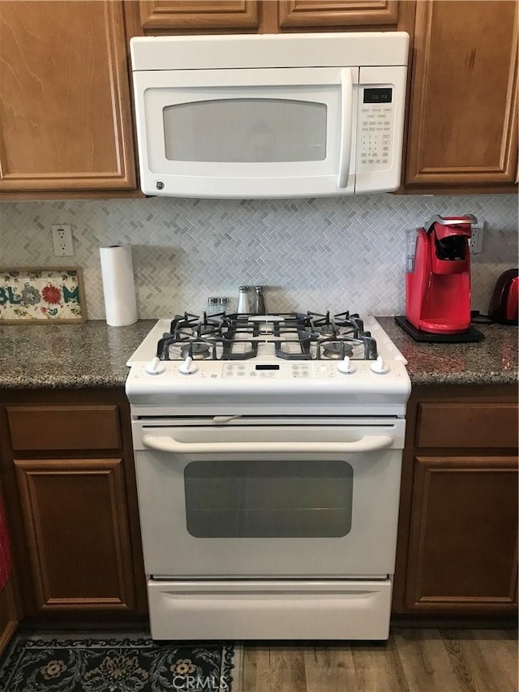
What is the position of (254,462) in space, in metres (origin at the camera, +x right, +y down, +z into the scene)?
(-0.01, 0.32, 1.53)

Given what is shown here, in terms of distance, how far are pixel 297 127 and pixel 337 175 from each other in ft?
0.57

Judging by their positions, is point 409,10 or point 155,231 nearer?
point 409,10

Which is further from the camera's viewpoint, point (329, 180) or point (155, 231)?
point (155, 231)

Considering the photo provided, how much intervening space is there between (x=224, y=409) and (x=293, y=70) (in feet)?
3.07

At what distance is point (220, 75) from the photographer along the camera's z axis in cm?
150

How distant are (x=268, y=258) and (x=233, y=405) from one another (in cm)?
71

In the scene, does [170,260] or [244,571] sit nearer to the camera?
[244,571]

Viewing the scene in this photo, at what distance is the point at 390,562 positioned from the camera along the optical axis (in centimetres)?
160

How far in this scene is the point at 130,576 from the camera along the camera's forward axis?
5.54 feet

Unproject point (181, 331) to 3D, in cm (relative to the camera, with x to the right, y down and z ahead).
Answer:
(-25, -5, 180)

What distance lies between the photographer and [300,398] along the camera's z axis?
4.76ft

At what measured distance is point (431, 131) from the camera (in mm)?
1615

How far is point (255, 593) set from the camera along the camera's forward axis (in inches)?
65.1

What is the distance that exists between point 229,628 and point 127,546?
39 cm

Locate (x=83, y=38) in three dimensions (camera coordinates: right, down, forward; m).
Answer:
(-0.50, -0.87, 1.56)

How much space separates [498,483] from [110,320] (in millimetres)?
1360

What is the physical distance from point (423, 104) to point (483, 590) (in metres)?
1.47

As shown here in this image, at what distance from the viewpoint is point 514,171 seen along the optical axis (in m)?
1.64

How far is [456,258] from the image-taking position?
1.70m

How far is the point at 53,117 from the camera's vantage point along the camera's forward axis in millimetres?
1617
